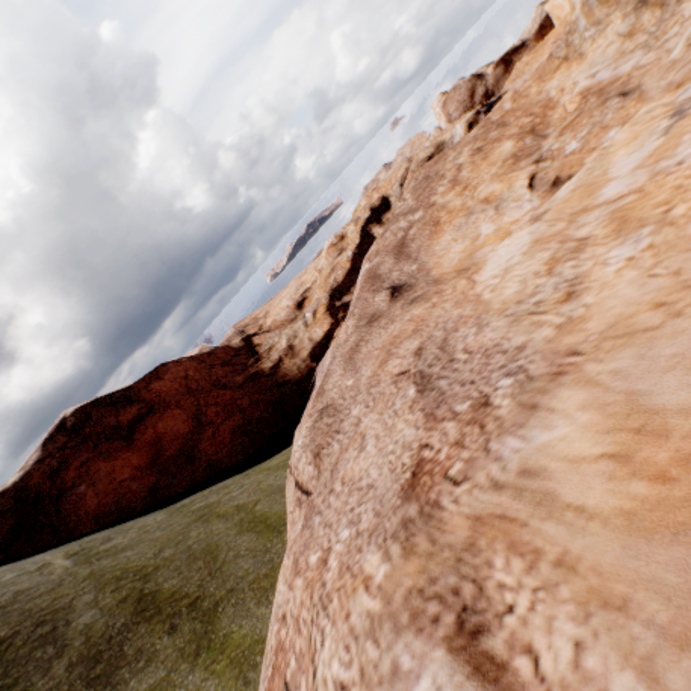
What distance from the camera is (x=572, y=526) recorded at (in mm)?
4874

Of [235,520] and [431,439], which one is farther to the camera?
[235,520]

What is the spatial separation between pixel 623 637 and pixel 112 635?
1090 centimetres

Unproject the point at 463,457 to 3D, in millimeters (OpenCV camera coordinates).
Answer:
(1594, 1562, 6740)

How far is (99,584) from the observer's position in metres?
12.6

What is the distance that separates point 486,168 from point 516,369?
17.1 m

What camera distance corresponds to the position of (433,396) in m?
9.08

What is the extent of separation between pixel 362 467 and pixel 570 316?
4405 millimetres

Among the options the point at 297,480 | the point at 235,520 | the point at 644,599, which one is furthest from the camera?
the point at 235,520

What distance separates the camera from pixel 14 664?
1022cm

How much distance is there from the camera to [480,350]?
930 centimetres

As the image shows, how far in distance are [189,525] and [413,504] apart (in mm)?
11073

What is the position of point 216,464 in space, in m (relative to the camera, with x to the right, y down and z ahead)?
(-7.04, 6.53, 25.47)

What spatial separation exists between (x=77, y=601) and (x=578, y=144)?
21.2m

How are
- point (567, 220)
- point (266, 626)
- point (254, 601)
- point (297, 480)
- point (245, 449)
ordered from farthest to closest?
point (245, 449)
point (297, 480)
point (567, 220)
point (254, 601)
point (266, 626)

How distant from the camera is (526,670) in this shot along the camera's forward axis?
12.9 feet

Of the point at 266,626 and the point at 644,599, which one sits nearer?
the point at 644,599

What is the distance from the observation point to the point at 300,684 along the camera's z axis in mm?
6176

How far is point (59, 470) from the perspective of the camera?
22458 mm

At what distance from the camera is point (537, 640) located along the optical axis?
405 cm

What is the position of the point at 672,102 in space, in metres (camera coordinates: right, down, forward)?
(6.65, -4.96, 10.73)

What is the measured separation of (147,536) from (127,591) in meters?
4.05

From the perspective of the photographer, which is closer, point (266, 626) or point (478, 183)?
point (266, 626)
